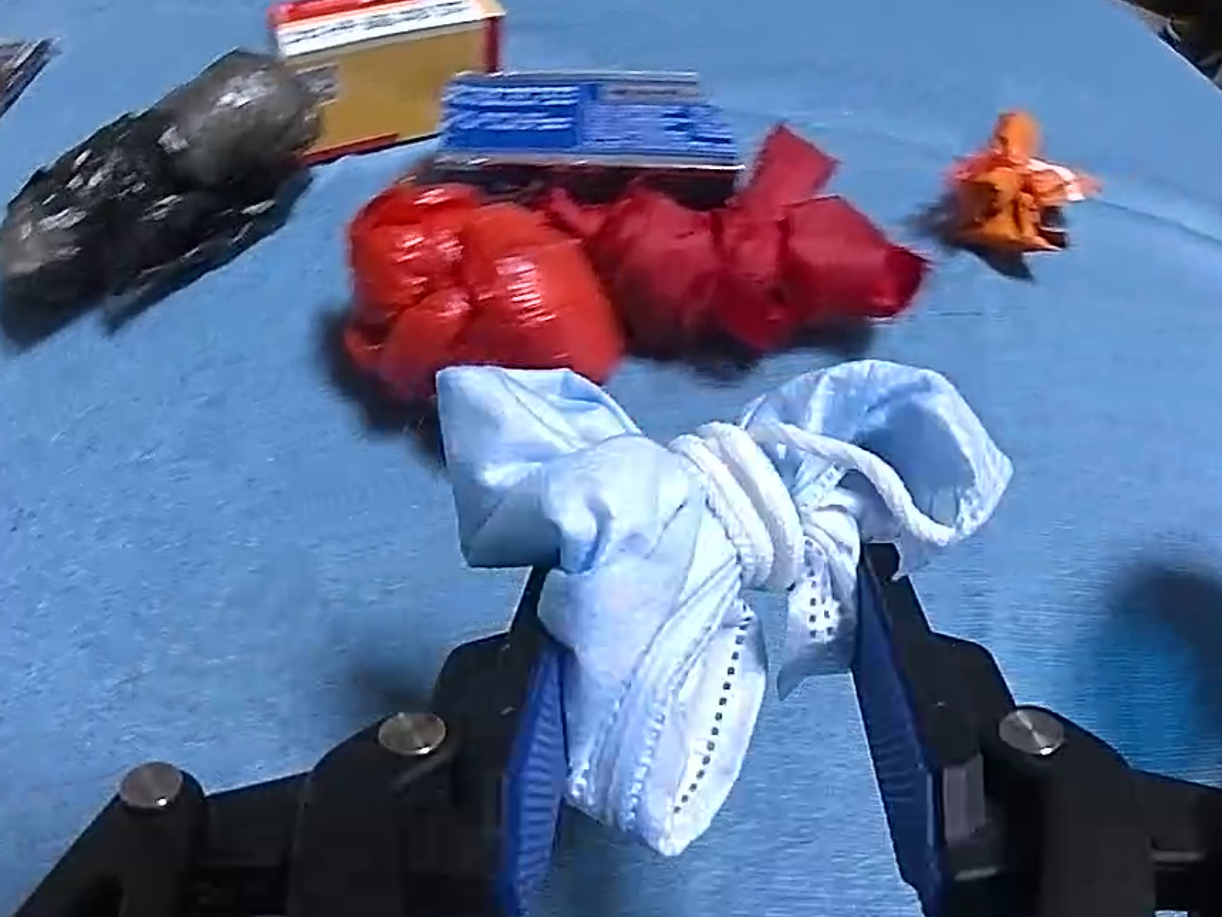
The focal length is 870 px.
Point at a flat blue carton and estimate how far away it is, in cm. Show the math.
Pixel: (584, 118)
Edge pixels: (442, 115), (730, 126)
Apparent size = √((730 − 442)² + (126 − 115)²) = 288 px
True size ≈ 9.1 cm
Depth = focal length × true size ÷ apparent size = 870 × 9.1 ÷ 288 = 27.5 cm
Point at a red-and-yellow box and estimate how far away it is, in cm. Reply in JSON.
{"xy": [392, 54], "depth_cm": 27.9}
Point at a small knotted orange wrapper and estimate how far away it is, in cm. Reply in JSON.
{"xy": [1010, 196], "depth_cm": 30.0}
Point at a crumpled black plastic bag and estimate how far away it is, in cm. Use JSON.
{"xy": [158, 189], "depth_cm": 22.0}
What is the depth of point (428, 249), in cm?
20.4
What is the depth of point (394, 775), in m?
0.070
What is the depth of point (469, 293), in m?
0.201
